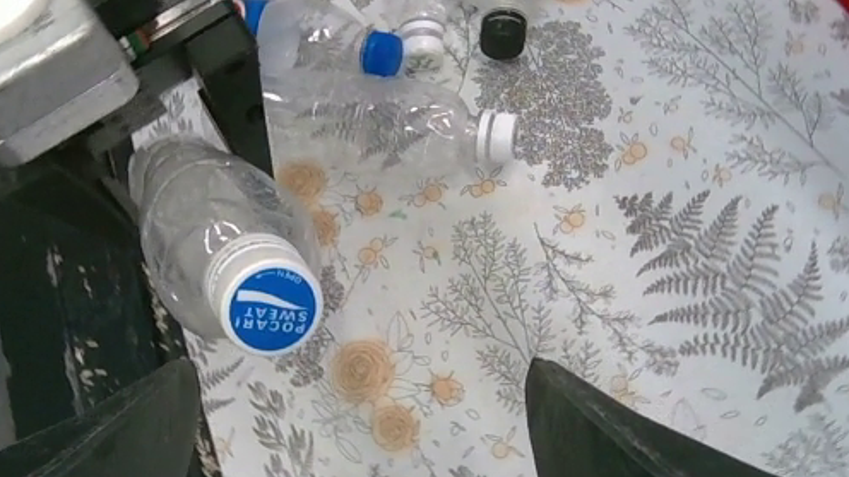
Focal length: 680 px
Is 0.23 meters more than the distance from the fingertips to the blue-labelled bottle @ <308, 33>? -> No.
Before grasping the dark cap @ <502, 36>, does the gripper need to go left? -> No.
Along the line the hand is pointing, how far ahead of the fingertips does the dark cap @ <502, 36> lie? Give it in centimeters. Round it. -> 33 centimeters.
